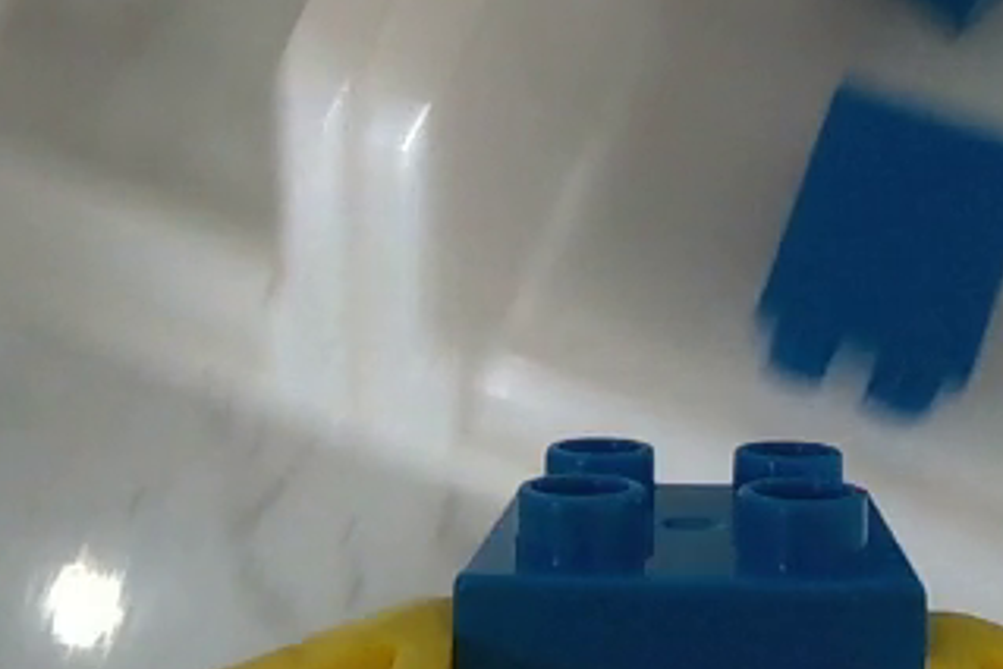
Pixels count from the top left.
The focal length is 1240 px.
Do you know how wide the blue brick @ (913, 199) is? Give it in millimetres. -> 31 millimetres
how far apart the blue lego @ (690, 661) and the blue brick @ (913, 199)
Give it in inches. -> 4.3 inches
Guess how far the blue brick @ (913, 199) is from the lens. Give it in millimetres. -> 179 millimetres
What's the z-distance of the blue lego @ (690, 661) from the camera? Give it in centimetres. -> 8.1 centimetres
